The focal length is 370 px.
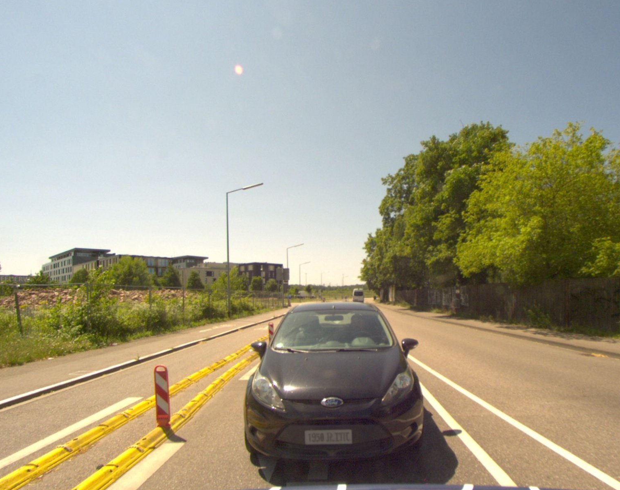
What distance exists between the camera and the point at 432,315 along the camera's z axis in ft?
83.0

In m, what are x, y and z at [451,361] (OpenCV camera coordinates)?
(3.50, 2.87, 8.62)

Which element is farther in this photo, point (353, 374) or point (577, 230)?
point (577, 230)

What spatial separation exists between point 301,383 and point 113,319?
481 inches

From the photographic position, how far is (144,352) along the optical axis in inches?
452

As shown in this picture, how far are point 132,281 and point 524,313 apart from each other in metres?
63.9

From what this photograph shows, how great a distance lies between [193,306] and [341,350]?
17.0 metres

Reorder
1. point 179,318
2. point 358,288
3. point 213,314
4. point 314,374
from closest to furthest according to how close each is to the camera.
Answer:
point 314,374 < point 179,318 < point 213,314 < point 358,288

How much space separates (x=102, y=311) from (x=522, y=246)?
577 inches

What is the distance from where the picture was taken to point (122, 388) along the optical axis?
7.16 meters

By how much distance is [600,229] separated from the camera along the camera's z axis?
14881 mm

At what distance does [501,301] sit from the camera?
1900 cm

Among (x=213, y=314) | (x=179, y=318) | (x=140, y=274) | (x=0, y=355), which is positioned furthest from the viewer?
(x=140, y=274)

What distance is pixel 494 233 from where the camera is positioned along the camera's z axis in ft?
55.6

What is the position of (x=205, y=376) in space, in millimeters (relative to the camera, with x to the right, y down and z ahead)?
(-2113, 2705, 7572)

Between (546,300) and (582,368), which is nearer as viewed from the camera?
(582,368)

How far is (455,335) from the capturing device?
14.5m

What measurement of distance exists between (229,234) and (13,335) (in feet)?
44.7

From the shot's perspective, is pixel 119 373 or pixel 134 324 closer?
pixel 119 373

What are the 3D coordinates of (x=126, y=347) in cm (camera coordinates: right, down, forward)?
(-592, 340, 1243)

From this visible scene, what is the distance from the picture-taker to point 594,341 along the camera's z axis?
36.7 ft

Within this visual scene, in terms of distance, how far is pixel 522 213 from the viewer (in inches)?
574

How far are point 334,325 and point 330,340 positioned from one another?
159 centimetres
